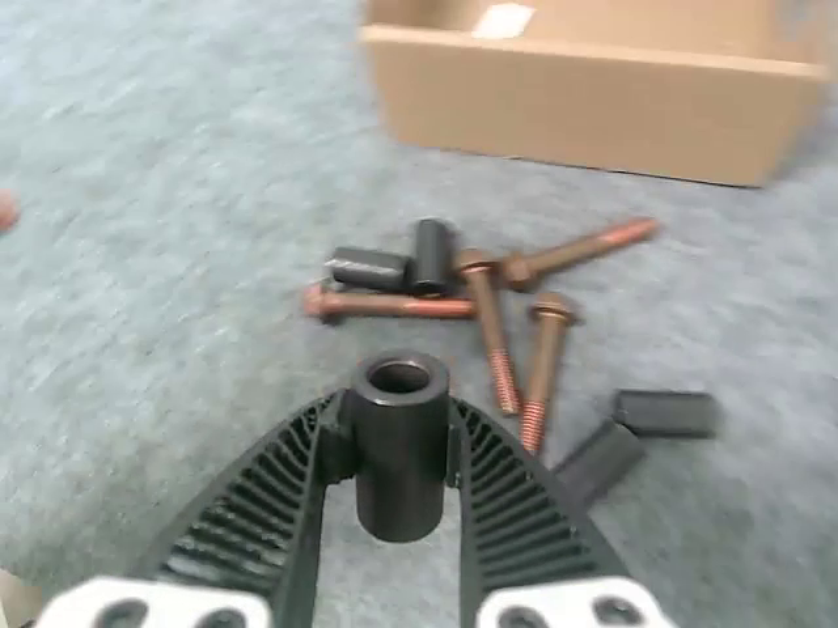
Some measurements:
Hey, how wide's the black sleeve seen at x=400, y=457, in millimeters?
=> 19mm
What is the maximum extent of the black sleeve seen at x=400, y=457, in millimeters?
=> 43mm
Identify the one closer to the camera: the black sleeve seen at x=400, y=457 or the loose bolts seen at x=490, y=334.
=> the black sleeve
